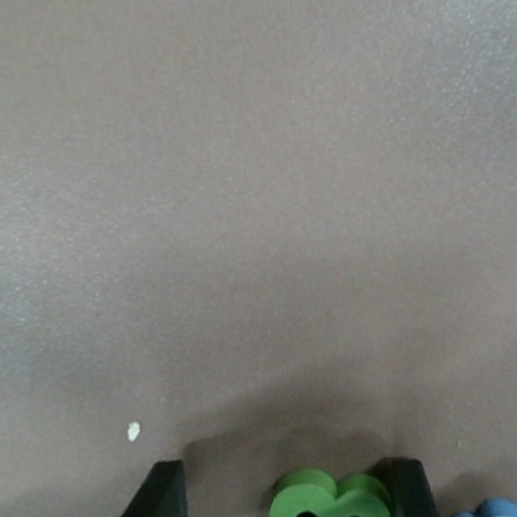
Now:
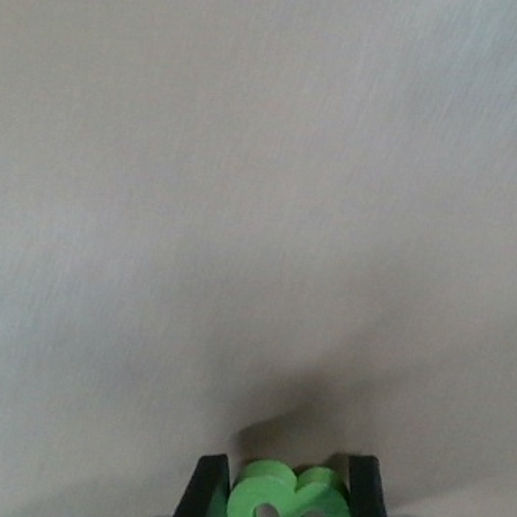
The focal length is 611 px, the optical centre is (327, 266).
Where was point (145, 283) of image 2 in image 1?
[225, 114]
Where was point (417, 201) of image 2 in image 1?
out of view
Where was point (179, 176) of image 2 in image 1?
out of view
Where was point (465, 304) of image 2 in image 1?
out of view
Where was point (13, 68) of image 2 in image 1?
out of view
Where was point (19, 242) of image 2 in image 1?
[90, 63]
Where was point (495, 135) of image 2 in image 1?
out of view
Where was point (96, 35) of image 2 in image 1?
out of view
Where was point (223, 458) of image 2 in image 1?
on the gripper
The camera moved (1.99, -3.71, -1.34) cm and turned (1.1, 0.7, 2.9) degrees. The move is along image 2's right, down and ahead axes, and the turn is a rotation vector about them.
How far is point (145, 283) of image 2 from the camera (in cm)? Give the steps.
Same point in image 1: (225, 114)
Lens distortion: small
With the camera's turn undone = (225, 114) rotated by (-1.1, -0.7, -2.9) degrees = (211, 132)
Parallax in y = 132 - 283 = -151 px
Pixels from centre = 132 - 266 = -134 px
Depth = (focal length × move down - pixels from centre × move ahead) / parallax = (611 × (-3.71) - (-134) × (-1.34)) / (-151) = (-2266.81 - 179.56) / (-151) = -2446.37 / (-151) = 16.2 cm
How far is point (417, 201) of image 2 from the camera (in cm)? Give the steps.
Same point in image 1: out of view, so can't triangulate
Depth ≈ 15.6 cm
